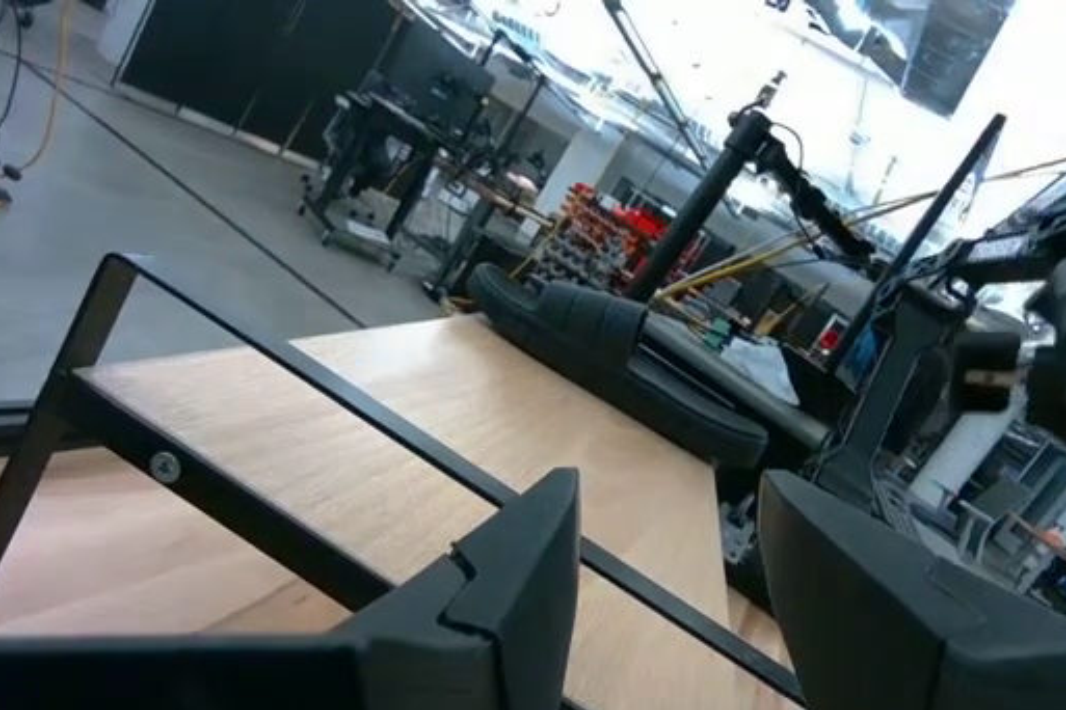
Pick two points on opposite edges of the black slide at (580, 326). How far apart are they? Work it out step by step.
True size ≈ 22.9 cm
Edges: (479, 266), (765, 438)
Size in the image = √((765 − 479)² + (438 − 266)²) = 334 px
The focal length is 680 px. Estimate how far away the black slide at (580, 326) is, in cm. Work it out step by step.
Depth = focal length × true size / size in the image = 680 × 22.9 / 334 = 46.6 cm
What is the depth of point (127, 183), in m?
3.38
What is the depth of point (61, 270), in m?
2.35
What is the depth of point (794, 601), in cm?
8.9
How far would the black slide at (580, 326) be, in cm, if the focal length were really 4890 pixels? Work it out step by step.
Depth = focal length × true size / size in the image = 4890 × 22.9 / 334 = 335.3 cm
